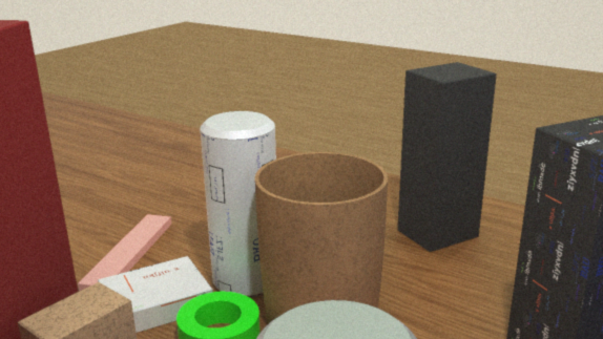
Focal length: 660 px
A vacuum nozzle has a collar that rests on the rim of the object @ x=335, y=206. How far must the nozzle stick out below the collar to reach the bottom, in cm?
10.8 cm.
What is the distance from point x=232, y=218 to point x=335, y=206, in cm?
10.2 cm.
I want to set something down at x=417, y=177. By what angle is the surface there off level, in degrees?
90 deg.
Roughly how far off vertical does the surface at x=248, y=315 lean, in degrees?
90 deg.
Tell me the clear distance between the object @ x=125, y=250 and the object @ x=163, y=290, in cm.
0.4 cm.
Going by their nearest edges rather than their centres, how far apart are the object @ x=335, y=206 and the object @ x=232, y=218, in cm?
0.4 cm.
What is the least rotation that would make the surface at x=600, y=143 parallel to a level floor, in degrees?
0 deg.
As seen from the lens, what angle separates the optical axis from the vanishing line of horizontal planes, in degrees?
23 deg.
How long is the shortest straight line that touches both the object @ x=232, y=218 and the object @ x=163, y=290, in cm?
1.0 cm.
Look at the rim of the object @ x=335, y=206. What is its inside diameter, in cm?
8.2 cm.
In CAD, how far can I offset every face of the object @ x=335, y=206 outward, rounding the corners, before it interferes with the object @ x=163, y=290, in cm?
3.8 cm.
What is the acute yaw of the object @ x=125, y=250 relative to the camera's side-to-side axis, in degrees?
76 deg.
